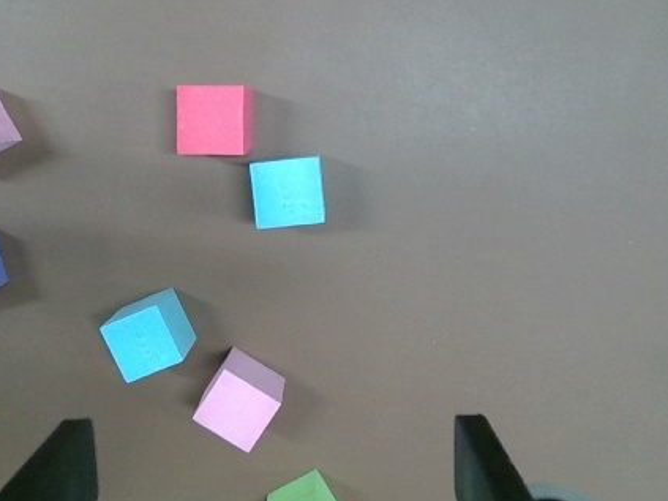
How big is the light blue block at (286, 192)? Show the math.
Actual span ≈ 6.1 cm
Edge pixels: (254, 195), (323, 189)
Apparent span = sqrt((323 - 254)^2 + (195 - 189)^2) = 69 px
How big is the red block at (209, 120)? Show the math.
Actual span ≈ 6.5 cm
Edge pixels: (177, 120), (251, 120)
Apparent span = 251 - 177 = 74 px
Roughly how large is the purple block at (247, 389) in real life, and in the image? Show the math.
Actual span ≈ 7.6 cm
Edge pixels: (220, 435), (263, 365)
Apparent span = sqrt((263 - 220)^2 + (435 - 365)^2) = 82 px
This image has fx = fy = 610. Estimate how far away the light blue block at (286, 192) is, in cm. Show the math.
Depth = focal length * actual span / apparent span = 610 * 6.1 / 69 = 53.9 cm
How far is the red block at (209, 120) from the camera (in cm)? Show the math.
Depth = focal length * actual span / apparent span = 610 * 6.5 / 74 = 53.6 cm
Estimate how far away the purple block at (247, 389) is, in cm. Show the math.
Depth = focal length * actual span / apparent span = 610 * 7.6 / 82 = 56.5 cm
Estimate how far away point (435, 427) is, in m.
0.62
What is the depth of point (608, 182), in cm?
58.5
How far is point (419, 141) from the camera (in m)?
0.59
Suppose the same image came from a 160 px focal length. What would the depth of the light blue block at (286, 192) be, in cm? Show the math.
Depth = focal length * actual span / apparent span = 160 * 6.1 / 69 = 14.1 cm
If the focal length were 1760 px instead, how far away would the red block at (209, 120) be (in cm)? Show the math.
Depth = focal length * actual span / apparent span = 1760 * 6.5 / 74 = 154.6 cm
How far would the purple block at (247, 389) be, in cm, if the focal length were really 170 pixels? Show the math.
Depth = focal length * actual span / apparent span = 170 * 7.6 / 82 = 15.8 cm
